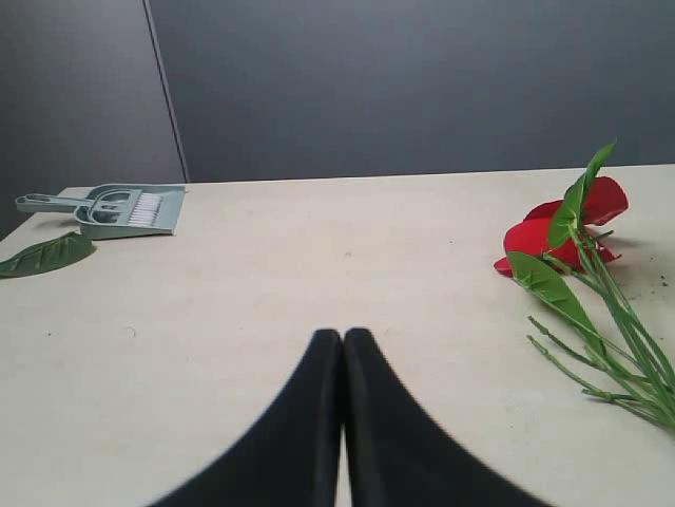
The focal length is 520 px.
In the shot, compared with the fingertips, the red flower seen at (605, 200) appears higher.
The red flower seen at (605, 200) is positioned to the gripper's right.
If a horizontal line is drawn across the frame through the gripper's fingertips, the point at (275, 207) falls above it.
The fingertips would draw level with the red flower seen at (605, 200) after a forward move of 13.8 in.
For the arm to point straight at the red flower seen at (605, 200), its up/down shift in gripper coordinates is 2.7 in down.
